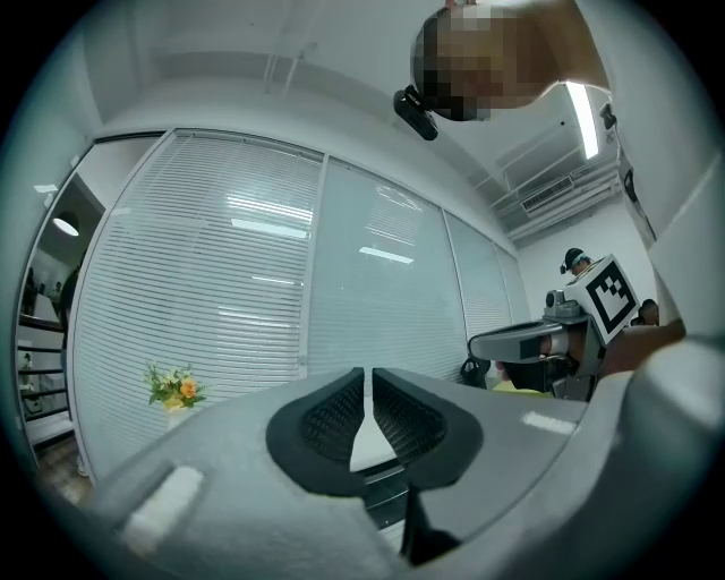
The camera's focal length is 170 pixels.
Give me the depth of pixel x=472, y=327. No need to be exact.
About 1195 millimeters
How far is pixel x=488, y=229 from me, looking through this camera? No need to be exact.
About 1995 millimeters
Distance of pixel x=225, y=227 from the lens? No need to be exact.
About 603 millimeters
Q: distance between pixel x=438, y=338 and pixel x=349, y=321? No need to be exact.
About 600 millimeters
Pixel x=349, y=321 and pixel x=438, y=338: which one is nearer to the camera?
Pixel x=349, y=321
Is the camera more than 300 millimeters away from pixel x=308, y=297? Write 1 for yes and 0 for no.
1
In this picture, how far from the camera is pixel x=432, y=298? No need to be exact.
About 1042 millimeters
